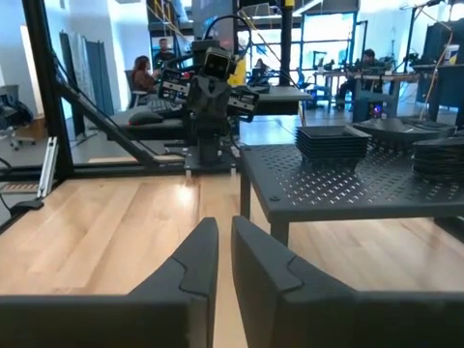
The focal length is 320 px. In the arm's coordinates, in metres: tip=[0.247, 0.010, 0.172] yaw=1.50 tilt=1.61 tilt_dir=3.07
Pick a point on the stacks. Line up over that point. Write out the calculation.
Stacks: at (332, 142)
Going straight down, the gripper lands: below the image
Error right in the image ~ 0.129 m
Error up in the image ~ 0.226 m
Image right, in the arm's axes = (cos(yaw), sin(yaw)) = (cos(1.50), sin(1.50)) = (0.071, 0.997)
Image up, in the arm's axes = (-sin(yaw), cos(yaw)) = (-0.997, 0.071)
Move = error right * image right + error up * image up = 0.129 * (0.071, 0.997) + 0.226 * (-0.997, 0.071) = (-0.216, 0.145) m
Target = tip + move = (0.247, 0.010) + (-0.216, 0.145) = (0.031, 0.155) m
Distance to move = sqrt((-0.216)**2 + 0.145**2) = 0.260 m
Lined up before the move (within 0.02 m)? 0.260 >= 0.02, so no
